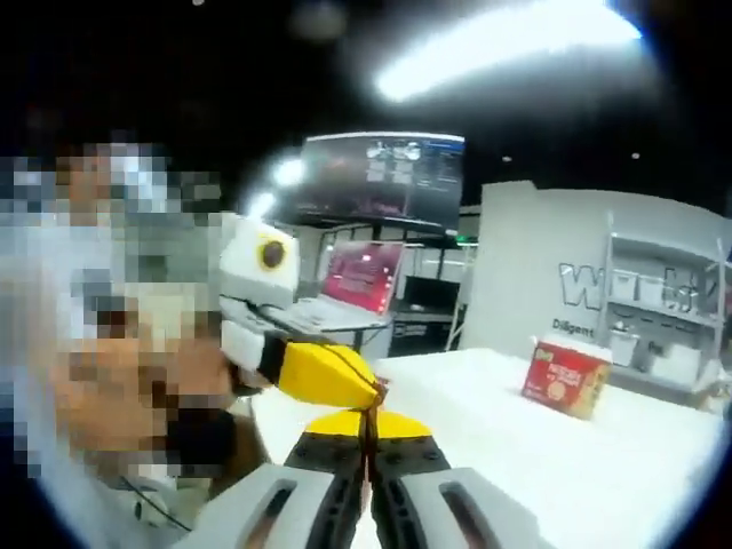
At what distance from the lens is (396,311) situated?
237.9cm

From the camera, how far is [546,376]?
503 millimetres

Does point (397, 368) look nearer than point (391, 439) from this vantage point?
No

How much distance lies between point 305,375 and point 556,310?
292.0cm

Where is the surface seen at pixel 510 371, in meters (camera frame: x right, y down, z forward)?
(0.564, 0.296, 0.805)

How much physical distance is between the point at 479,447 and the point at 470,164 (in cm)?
295.1

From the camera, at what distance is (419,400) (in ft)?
1.649

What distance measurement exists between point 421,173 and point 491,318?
2.413 metres

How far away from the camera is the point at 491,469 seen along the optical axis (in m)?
0.263

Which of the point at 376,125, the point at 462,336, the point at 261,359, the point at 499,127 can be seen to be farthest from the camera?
the point at 462,336

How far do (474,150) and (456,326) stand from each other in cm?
205.8

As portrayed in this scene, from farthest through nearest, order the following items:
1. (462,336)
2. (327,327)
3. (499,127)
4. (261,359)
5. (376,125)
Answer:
(462,336) → (376,125) → (499,127) → (327,327) → (261,359)

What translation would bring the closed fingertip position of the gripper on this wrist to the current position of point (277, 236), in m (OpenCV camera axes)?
(-0.083, -0.103, 0.052)

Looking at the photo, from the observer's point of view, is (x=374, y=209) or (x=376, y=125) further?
(x=376, y=125)

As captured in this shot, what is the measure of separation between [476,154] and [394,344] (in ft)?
7.511

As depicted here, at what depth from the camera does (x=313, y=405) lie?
0.414 m

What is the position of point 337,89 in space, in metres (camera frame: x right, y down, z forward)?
(-0.270, -1.873, 1.587)

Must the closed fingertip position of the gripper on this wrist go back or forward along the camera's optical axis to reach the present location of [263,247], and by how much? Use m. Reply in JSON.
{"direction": "forward", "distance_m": 0.044}

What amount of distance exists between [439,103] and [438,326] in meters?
2.379

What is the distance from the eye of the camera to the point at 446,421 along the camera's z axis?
0.420 meters

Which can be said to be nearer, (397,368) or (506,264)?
(397,368)

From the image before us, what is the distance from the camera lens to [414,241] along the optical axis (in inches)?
180.38

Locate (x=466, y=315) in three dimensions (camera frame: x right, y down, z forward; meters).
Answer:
(1.233, 0.237, 2.863)

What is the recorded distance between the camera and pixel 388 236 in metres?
5.072

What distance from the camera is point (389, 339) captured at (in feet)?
7.730

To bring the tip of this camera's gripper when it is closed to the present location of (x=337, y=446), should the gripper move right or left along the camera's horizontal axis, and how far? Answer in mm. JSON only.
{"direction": "left", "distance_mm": 22}

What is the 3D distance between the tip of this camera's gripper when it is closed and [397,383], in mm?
494
